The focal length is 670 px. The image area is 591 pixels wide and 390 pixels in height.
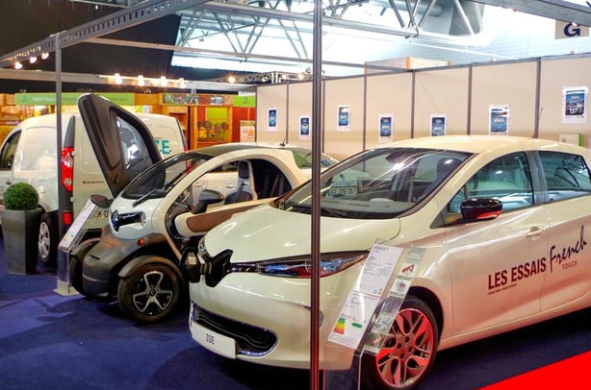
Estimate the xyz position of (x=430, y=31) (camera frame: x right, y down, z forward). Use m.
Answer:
(3.57, -4.33, 17.86)

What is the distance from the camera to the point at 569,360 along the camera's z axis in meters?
4.38

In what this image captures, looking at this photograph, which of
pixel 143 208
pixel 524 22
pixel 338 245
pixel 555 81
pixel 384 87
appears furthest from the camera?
pixel 524 22

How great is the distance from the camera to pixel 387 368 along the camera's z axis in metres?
3.67

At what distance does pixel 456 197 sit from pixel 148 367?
2.20 meters

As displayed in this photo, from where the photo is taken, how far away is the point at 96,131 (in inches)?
231

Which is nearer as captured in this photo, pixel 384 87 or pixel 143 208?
pixel 143 208

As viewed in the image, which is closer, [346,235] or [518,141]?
[346,235]

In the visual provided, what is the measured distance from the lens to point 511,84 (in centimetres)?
726

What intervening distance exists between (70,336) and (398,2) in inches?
535

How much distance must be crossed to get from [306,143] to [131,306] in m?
5.17

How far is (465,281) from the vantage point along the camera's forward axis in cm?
390

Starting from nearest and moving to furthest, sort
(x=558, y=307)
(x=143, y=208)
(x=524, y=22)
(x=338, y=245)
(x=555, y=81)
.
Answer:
1. (x=338, y=245)
2. (x=558, y=307)
3. (x=143, y=208)
4. (x=555, y=81)
5. (x=524, y=22)

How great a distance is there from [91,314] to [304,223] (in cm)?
244

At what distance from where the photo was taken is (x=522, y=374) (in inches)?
164

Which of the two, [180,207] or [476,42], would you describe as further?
[476,42]

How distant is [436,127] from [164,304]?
4.22m

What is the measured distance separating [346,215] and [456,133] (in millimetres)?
4284

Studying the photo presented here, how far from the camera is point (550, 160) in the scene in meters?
4.69

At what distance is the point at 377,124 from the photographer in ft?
28.8

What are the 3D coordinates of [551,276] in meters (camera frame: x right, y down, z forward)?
(1.67, 0.53, 4.41)

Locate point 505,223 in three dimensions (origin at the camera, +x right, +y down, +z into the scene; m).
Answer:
(1.30, 0.18, 4.16)

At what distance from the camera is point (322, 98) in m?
9.51
